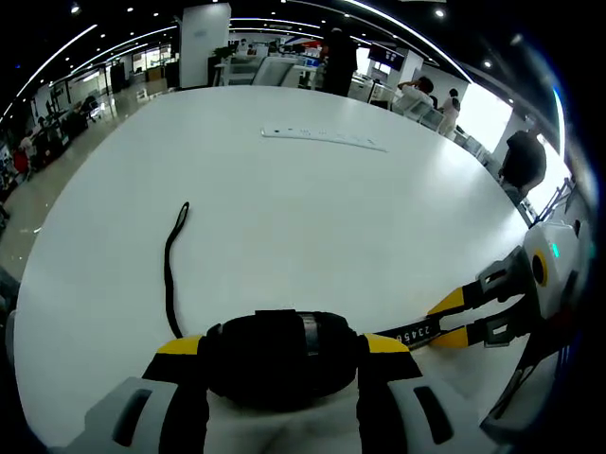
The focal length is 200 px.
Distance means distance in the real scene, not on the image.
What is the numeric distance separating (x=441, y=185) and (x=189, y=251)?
542 mm

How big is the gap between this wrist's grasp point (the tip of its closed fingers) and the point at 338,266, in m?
0.104

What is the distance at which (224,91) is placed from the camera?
23.19 inches

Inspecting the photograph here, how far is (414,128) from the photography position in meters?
0.712

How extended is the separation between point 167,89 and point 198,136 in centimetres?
538.6

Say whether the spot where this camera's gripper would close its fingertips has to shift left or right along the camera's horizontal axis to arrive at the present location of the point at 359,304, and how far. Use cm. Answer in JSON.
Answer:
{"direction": "right", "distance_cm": 6.3}

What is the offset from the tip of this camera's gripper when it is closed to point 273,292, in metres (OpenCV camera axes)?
(-0.020, -0.011, 0.061)

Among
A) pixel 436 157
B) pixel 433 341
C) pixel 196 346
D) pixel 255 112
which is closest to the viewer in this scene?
pixel 196 346

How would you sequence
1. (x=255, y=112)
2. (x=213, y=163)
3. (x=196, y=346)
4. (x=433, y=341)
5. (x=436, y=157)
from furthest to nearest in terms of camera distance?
(x=436, y=157), (x=255, y=112), (x=213, y=163), (x=433, y=341), (x=196, y=346)

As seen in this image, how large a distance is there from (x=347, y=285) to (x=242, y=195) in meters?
0.165

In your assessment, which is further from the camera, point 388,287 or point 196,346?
point 388,287

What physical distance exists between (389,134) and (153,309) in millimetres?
696

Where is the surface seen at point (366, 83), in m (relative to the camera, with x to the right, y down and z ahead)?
(1.282, -2.646, 2.426)

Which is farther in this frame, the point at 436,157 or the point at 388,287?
the point at 436,157

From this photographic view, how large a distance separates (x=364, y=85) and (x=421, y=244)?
11.660 ft

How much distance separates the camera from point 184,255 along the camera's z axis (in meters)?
0.183

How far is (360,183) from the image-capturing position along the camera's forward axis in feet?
0.993

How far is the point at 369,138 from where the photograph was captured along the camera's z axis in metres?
0.444

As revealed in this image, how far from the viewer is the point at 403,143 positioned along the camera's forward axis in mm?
498

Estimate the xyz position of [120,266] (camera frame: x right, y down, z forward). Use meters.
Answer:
(-0.187, 0.029, 0.159)

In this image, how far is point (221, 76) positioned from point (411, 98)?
2.687 m

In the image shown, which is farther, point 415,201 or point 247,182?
point 415,201

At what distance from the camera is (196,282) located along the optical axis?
17.0 cm

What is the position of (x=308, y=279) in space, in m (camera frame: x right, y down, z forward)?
(0.016, 0.038, 0.189)

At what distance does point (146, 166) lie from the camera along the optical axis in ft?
0.852

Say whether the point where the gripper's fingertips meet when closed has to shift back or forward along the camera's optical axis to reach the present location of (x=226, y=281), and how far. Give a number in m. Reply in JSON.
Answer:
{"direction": "forward", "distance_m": 0.060}

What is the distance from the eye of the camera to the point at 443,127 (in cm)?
223.9
